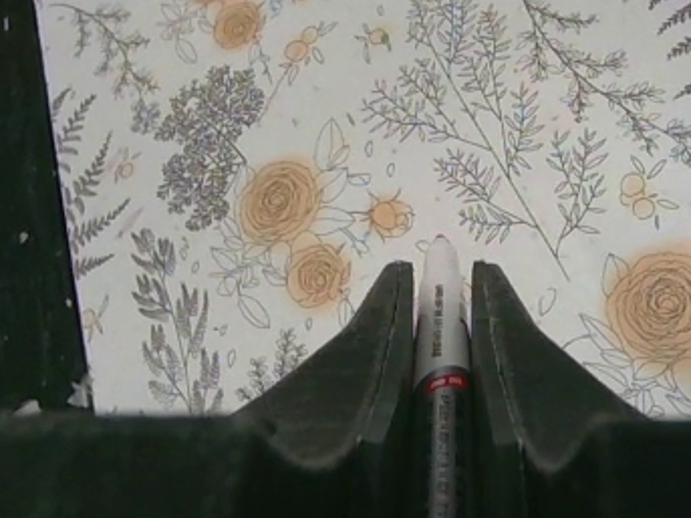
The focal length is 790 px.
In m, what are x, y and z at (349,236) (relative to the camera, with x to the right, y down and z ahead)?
(0.002, -0.010, 0.334)

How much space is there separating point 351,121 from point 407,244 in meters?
0.067

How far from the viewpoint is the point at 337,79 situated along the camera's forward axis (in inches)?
14.27

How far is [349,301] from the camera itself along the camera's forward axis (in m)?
0.325

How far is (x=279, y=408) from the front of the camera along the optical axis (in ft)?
0.286

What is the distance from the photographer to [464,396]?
0.104m

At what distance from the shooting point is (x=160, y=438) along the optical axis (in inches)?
1.58

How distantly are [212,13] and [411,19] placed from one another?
0.115 meters

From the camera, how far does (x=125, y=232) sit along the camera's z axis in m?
0.389

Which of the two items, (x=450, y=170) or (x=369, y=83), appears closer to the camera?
(x=450, y=170)

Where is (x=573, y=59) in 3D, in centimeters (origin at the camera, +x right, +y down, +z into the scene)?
(9.3, -8.2, 31.2)

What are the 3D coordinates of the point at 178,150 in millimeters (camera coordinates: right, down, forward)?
(-79, -53, 391)

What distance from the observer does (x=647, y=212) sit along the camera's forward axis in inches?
11.04

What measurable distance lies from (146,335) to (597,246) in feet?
0.653

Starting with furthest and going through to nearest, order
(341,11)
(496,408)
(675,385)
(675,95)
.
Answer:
(341,11) > (675,95) > (675,385) > (496,408)

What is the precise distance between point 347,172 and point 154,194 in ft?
0.332

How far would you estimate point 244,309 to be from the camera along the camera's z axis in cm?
34.6

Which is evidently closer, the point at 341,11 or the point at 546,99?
the point at 546,99

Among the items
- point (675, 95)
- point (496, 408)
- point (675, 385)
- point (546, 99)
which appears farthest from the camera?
point (546, 99)

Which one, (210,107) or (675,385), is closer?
(675,385)

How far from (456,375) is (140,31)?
0.373 m

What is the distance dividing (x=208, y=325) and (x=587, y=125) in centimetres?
17.9

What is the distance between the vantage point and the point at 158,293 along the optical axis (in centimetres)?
36.9
